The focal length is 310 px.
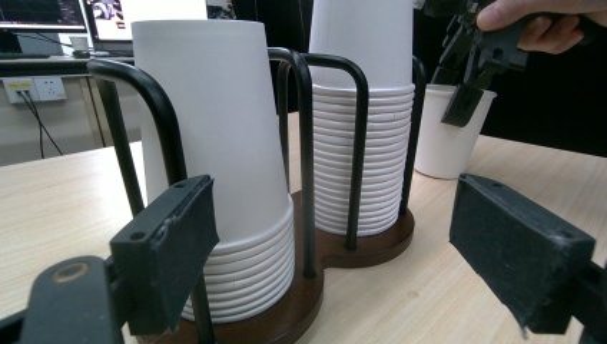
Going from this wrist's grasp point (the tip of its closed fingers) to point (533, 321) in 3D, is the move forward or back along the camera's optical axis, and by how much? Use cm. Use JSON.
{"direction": "back", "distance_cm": 4.9}

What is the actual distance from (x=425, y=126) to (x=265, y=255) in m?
0.239

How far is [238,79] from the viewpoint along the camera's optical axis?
12.0cm

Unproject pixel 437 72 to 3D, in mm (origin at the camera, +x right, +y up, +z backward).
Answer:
(151, 114, -351)

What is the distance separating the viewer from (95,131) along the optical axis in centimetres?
138.2

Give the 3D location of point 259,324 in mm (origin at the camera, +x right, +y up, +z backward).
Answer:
(-21, -73, -148)

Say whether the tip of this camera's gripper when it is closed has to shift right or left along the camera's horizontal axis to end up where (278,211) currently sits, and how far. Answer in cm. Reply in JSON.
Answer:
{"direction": "left", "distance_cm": 2.2}

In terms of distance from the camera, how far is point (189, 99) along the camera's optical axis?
115 mm

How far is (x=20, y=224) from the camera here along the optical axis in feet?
0.841

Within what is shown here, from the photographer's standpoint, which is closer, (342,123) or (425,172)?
(342,123)

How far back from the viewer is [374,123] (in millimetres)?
187

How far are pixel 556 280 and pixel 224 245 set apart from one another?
112 mm

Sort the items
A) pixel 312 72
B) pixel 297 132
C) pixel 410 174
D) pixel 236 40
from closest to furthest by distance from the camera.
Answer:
pixel 236 40
pixel 312 72
pixel 410 174
pixel 297 132

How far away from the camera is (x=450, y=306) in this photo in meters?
0.173

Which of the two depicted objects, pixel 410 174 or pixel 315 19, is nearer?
pixel 315 19

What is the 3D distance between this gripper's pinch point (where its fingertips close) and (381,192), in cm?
10.2

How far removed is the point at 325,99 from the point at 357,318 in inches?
4.96

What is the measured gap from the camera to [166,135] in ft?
0.320

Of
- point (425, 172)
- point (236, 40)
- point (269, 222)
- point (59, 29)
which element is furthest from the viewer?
point (59, 29)

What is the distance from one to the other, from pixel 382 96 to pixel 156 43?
0.122 m

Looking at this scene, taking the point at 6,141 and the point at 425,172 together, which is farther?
the point at 6,141

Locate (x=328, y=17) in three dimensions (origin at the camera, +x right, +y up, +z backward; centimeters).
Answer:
(1.4, 8.9, -17.9)

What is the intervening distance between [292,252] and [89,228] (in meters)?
0.186

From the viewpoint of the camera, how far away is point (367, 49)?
174mm

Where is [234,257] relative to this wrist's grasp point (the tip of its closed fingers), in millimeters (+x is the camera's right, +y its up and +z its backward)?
(-40, -30, -23)

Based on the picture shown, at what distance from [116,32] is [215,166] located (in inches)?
73.35

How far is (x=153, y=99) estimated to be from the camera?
9.4 centimetres
